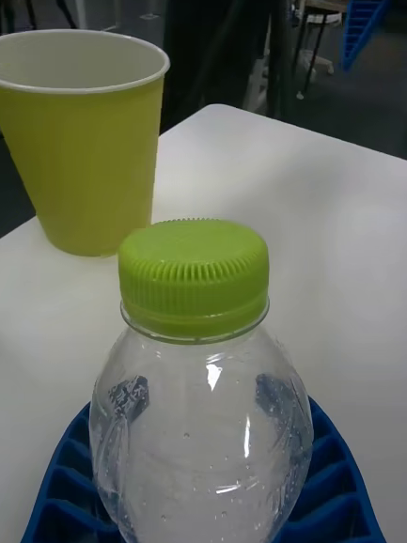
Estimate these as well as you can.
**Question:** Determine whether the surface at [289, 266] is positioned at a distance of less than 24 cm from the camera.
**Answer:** No.

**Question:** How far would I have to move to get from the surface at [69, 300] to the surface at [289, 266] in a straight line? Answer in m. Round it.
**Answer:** Just about 0.30 m.

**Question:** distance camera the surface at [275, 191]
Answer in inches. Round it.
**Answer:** Maybe 26 in.

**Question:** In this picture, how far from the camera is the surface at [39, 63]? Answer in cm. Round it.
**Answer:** Estimated at 47 cm.

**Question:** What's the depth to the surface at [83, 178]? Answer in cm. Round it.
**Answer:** Roughly 41 cm from the viewpoint.

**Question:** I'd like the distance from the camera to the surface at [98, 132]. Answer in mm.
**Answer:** I'd estimate 377 mm.

